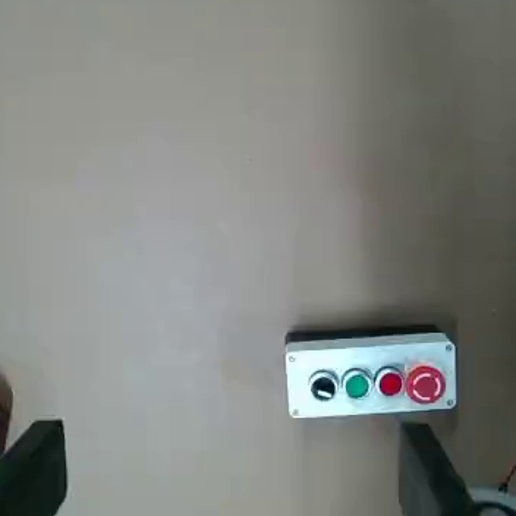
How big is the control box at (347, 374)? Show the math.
Real size: about 16.9 cm
Opposite edges: (286, 376), (455, 372)
Size in pixels = sqrt((455 - 286)^2 + (376 - 372)^2) = 169 px
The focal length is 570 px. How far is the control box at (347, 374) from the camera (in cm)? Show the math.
Depth = focal length * real size / size in pixels = 570 * 16.9 / 169 = 57.0 cm
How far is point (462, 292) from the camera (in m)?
0.626
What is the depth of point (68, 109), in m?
0.612
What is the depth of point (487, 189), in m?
0.610
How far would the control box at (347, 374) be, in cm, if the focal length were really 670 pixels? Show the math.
Depth = focal length * real size / size in pixels = 670 * 16.9 / 169 = 67.0 cm
